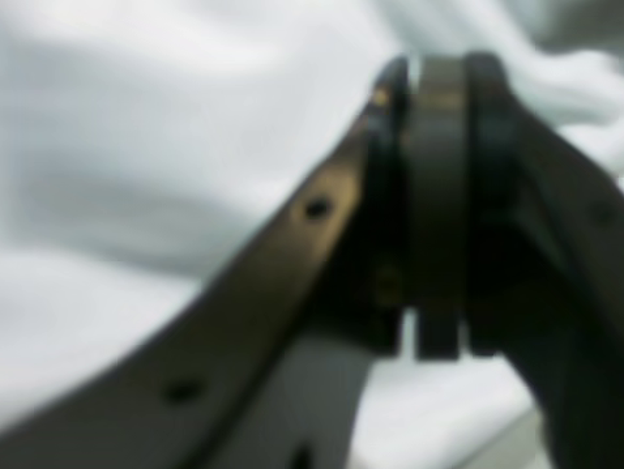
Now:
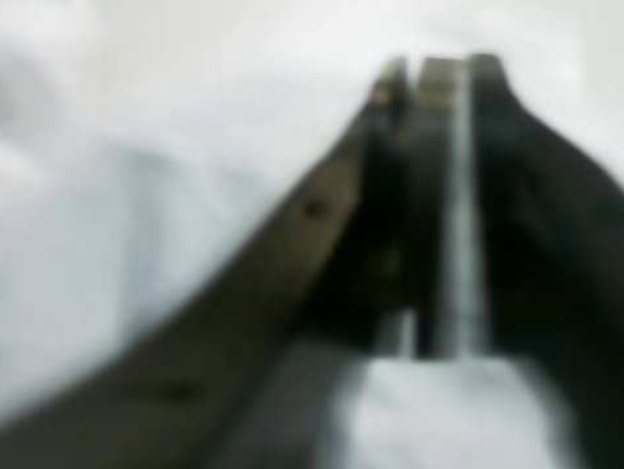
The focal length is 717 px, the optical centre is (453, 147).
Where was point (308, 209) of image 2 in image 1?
on the gripper
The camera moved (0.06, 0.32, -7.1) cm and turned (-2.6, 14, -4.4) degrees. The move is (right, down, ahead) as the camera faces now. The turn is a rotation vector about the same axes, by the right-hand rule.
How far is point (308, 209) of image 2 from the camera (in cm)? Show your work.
Same point in image 1: it moves with the camera, so can't triangulate
Estimated depth ~ 8.5 cm
